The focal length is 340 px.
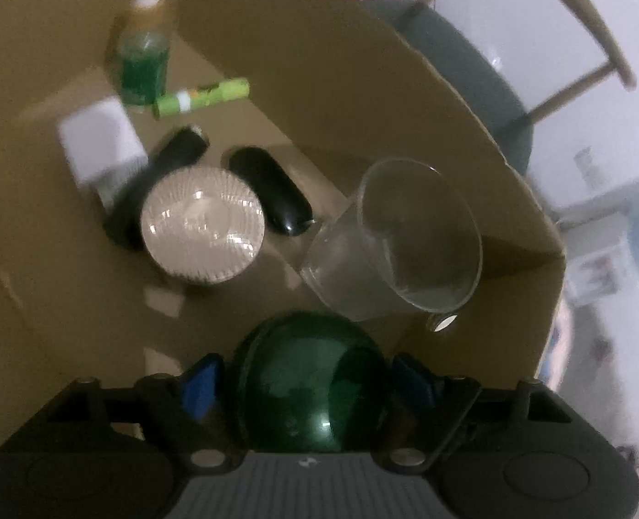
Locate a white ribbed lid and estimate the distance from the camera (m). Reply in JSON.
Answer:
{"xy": [202, 226], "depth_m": 0.140}

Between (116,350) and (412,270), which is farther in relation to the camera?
(412,270)

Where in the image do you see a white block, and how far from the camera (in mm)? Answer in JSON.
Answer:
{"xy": [100, 144], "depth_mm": 144}

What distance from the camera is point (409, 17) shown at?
0.49 m

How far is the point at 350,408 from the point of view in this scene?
11.3 centimetres

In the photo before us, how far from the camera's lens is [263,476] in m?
0.05

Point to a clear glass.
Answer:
(403, 244)

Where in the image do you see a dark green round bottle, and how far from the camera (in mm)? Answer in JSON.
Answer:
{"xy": [306, 391], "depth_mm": 110}

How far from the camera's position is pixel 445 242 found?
188 mm

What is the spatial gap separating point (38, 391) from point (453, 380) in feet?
0.61

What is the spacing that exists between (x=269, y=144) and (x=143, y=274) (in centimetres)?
11.7

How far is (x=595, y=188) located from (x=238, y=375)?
5.051 ft

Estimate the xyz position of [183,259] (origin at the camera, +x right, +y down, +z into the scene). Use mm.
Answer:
(-56, 0, 133)

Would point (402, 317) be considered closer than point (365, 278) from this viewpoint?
No

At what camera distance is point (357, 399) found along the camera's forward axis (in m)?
0.12

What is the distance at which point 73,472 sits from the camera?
0.130ft

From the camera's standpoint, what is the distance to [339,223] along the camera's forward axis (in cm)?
15.5

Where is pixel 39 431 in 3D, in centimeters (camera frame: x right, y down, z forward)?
(-6.0, 3.6, 4.7)

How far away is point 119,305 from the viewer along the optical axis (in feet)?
0.50

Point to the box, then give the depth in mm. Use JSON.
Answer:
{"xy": [403, 117], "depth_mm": 163}

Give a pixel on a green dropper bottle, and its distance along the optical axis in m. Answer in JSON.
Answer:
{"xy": [144, 57], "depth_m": 0.146}

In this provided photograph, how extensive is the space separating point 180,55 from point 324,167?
0.14 meters

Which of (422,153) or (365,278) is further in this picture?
(422,153)
